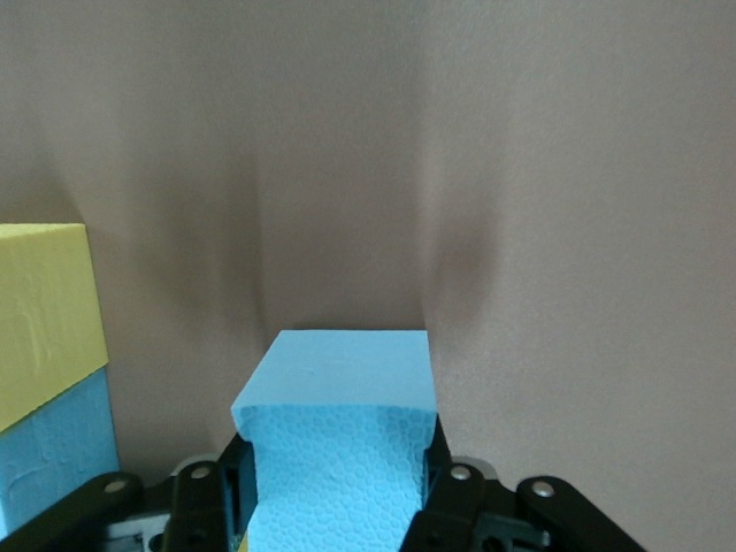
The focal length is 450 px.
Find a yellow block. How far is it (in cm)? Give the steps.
Position in the image: (52, 339)
Opposite edges: (54, 224), (54, 397)
Apparent size = 397 - 224 = 173 px
Physical size: about 6.6 cm
Distance = focal length * physical size / apparent size = 450 * 6.6 / 173 = 17.2 cm
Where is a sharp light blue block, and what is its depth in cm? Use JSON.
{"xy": [58, 447], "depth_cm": 17.4}
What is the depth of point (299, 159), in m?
0.170
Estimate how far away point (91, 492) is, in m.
0.104
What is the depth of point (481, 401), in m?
0.189
